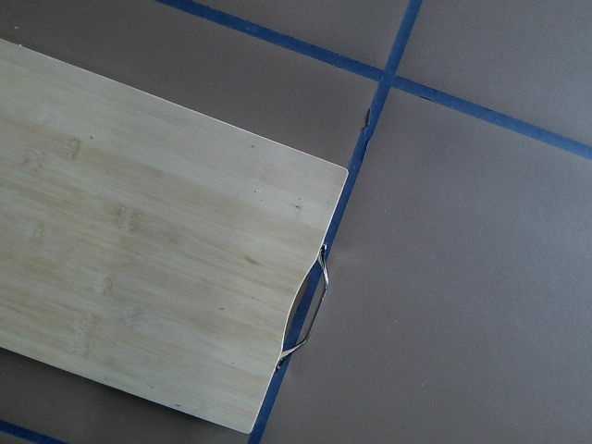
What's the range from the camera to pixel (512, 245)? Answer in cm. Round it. 37 cm
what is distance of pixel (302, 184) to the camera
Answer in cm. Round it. 36 cm
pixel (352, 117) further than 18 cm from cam yes
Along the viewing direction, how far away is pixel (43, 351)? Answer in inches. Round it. 14 in
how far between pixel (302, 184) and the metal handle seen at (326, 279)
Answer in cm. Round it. 8 cm
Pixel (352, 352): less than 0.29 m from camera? no
